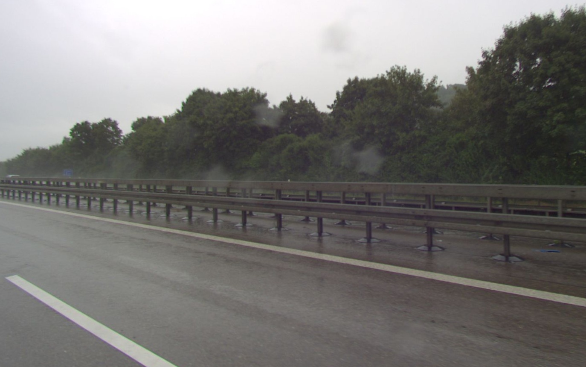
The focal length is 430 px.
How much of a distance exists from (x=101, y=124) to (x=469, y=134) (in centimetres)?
6424

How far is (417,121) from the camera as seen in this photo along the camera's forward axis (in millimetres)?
35748

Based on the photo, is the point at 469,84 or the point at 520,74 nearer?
the point at 520,74

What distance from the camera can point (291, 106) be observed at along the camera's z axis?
52923 mm

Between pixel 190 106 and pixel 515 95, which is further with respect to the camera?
pixel 190 106

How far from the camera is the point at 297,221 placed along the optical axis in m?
9.18

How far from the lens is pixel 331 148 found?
130 feet

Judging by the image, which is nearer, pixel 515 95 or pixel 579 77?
pixel 579 77

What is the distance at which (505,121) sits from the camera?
27.9 meters

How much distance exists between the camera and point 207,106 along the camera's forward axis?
55356mm

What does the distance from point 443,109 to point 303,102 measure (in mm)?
23981

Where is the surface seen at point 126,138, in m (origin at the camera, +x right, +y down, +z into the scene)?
(-29.29, -7.86, 77.65)

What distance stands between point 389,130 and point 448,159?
596 cm

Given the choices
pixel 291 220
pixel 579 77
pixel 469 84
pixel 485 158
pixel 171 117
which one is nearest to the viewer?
pixel 291 220

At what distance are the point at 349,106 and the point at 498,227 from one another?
38.5 m

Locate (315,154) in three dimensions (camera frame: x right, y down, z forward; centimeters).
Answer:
(220, -271, 4144)

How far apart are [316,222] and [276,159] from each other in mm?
35661

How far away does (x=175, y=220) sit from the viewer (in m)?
13.2

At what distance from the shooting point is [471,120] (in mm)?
34944

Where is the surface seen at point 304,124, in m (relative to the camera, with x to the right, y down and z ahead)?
(1.39, -6.83, 50.57)

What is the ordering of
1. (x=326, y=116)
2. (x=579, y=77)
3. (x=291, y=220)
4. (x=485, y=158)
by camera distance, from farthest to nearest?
(x=326, y=116)
(x=485, y=158)
(x=579, y=77)
(x=291, y=220)

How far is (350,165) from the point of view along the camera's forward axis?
3713cm

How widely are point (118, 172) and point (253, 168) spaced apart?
111 ft
